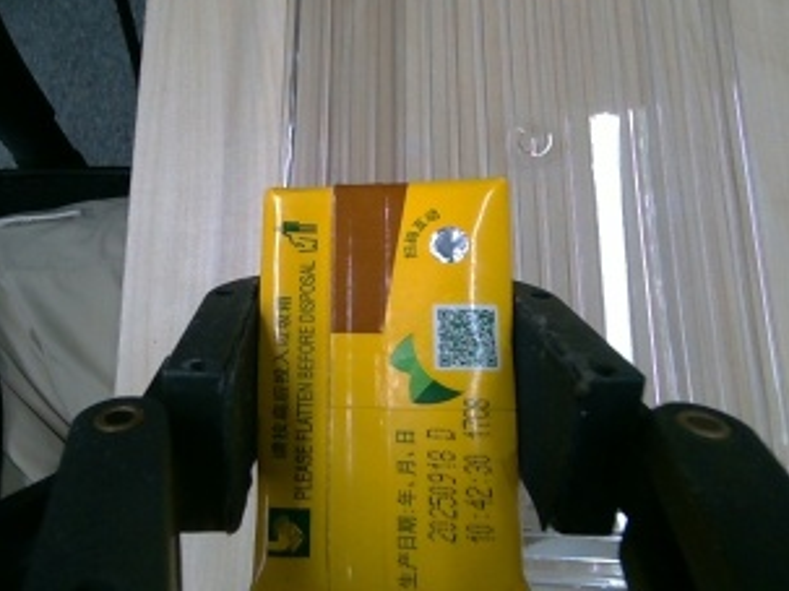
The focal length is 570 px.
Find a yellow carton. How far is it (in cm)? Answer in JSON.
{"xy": [386, 397], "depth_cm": 7.1}
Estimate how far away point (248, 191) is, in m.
0.216
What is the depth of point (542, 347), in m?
0.070
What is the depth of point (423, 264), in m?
0.074
